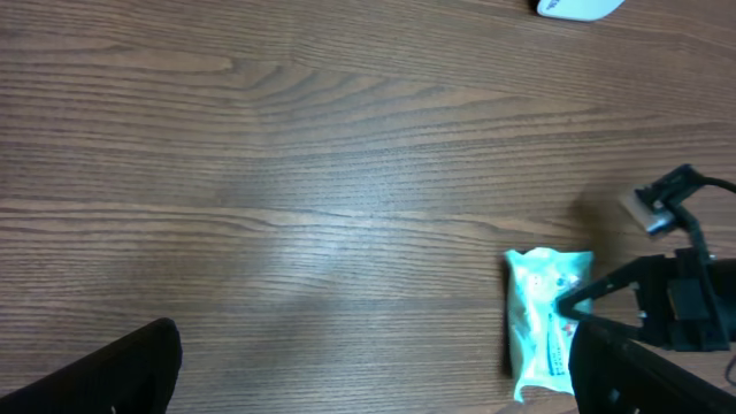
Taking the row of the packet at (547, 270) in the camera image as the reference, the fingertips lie below it.
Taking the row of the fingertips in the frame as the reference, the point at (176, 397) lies below it.
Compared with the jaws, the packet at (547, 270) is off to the right.
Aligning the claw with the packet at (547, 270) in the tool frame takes 160 millimeters right and 125 millimeters down.
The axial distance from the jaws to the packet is 205 millimeters.
